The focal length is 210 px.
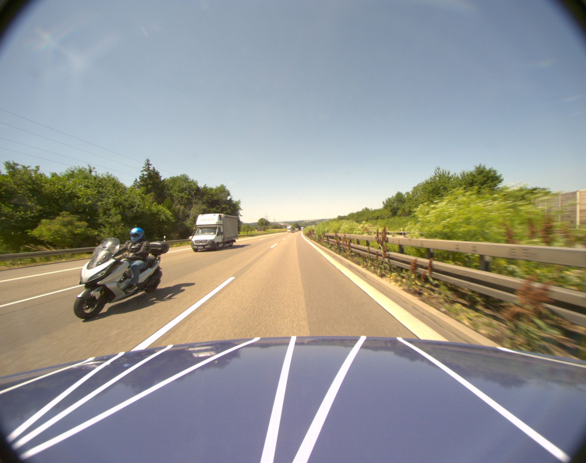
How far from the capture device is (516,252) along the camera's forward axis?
11.4 feet

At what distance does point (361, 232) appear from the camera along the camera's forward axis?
14075 mm

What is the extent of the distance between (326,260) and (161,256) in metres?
7.30

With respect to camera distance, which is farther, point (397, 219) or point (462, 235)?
point (397, 219)

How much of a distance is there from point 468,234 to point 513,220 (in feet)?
2.02

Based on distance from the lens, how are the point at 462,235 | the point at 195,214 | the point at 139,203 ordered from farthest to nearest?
1. the point at 195,214
2. the point at 139,203
3. the point at 462,235

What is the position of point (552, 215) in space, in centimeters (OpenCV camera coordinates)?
(410, -29, 327)

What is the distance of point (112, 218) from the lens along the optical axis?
73.2 ft

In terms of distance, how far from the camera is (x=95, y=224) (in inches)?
774

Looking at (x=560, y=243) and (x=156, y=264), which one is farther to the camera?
(x=156, y=264)

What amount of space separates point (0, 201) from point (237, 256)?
20.2 m

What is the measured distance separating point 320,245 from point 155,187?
48.6 metres

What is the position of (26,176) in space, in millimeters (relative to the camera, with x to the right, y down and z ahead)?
(-21862, -4651, 16833)

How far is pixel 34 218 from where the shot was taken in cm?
1708

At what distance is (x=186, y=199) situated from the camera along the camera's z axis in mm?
55467

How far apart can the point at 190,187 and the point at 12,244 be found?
129 feet

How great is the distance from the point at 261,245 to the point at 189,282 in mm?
15684

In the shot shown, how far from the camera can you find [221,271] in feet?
28.3

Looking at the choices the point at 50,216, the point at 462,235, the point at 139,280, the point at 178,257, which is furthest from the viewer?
the point at 50,216

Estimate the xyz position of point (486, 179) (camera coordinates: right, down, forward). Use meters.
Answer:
(34.15, -9.57, 36.52)

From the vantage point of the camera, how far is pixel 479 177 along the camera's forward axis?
1433 inches

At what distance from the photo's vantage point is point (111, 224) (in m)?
20.4

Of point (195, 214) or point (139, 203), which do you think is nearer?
point (139, 203)
